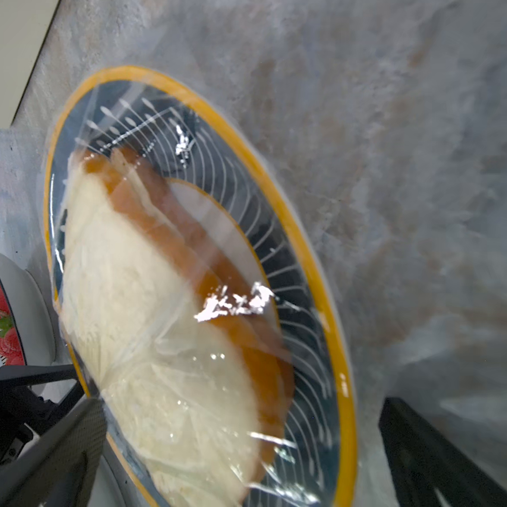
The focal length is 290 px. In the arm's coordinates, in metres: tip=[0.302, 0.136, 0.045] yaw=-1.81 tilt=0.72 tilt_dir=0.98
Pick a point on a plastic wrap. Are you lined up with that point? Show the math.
Plastic wrap: pixel (233, 430)
Where the gripper would land if lowered straight down: (258, 405)
Gap right in the picture ≈ -0.008 m
Gap up in the picture ≈ -0.012 m
Picture right, in the arm's axes = (cos(yaw), sin(yaw)) = (cos(-1.81), sin(-1.81)) = (-0.237, -0.972)
Picture up, in the arm's axes = (-sin(yaw), cos(yaw)) = (0.972, -0.237)
Move = gap right × picture right + gap up × picture up = -0.008 × (-0.237, -0.972) + (-0.012) × (0.972, -0.237) = (-0.010, 0.011) m
New position = tip + move = (0.302, 0.136) + (-0.010, 0.011) = (0.292, 0.147) m
Length of the move = √((-0.010)² + 0.011²) = 0.015 m
Lined up (within 0.02 m)? 0.015 < 0.02, so yes
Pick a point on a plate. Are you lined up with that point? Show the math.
Plate: pixel (138, 124)
Where the gripper would land if lowered straight down: (258, 405)
Gap right in the picture ≈ -0.069 m
Gap up in the picture ≈ 0.090 m
Picture right, in the arm's axes = (cos(yaw), sin(yaw)) = (cos(-1.81), sin(-1.81)) = (-0.237, -0.972)
Picture up, in the arm's axes = (-sin(yaw), cos(yaw)) = (0.972, -0.237)
Move = gap right × picture right + gap up × picture up = -0.069 × (-0.237, -0.972) + 0.090 × (0.972, -0.237) = (0.104, 0.046) m
New position = tip + move = (0.302, 0.136) + (0.104, 0.046) = (0.406, 0.182) m
Length of the move = √(0.104² + 0.046²) = 0.114 m
Lined up (within 0.02 m)? 0.114 ≥ 0.02, so no
